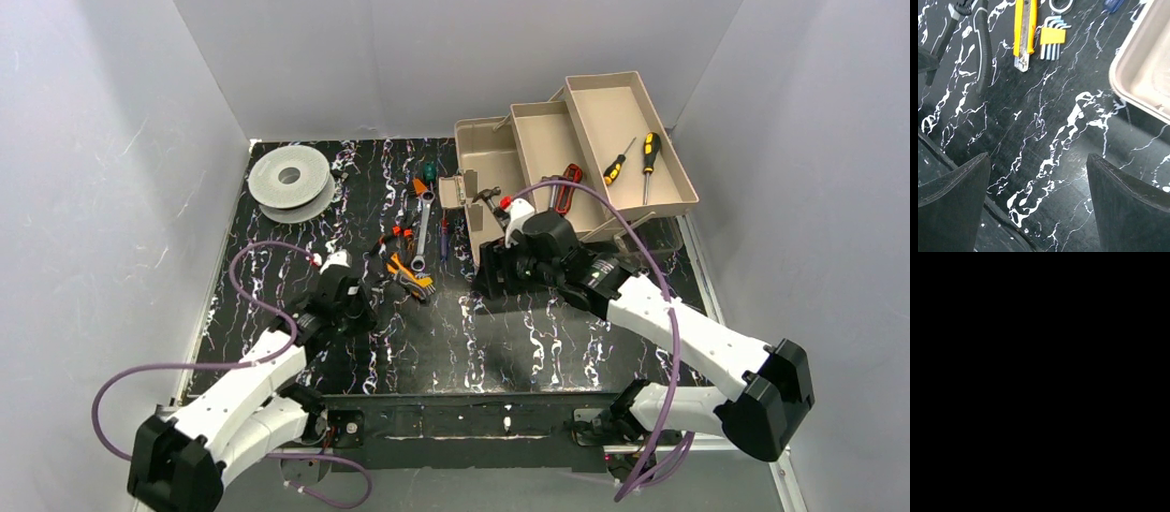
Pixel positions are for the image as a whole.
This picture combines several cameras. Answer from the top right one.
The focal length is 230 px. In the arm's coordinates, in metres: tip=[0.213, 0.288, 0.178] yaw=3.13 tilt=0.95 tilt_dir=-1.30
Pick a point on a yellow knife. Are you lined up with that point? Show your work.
Yellow knife: pixel (1025, 31)
Going straight down, the gripper lands at: (1082, 145)
Offset right in the picture ≈ -0.073 m
Offset up in the picture ≈ 0.155 m
Picture right, in the arm's axes = (cos(yaw), sin(yaw)) = (cos(3.13), sin(3.13)) = (-1.000, 0.012)
Picture up, in the arm's axes = (-sin(yaw), cos(yaw)) = (-0.012, -1.000)
Move = offset right · picture right + offset up · picture up = -0.073 · (-1.000, 0.012) + 0.155 · (-0.012, -1.000) = (0.071, -0.156) m
New position = tip + move = (0.213, 0.288) + (0.071, -0.156) = (0.284, 0.132) m
Distance to move = √(0.071² + (-0.156)²) = 0.171 m
Lined up (within 0.02 m)? 0.171 ≥ 0.02, so no
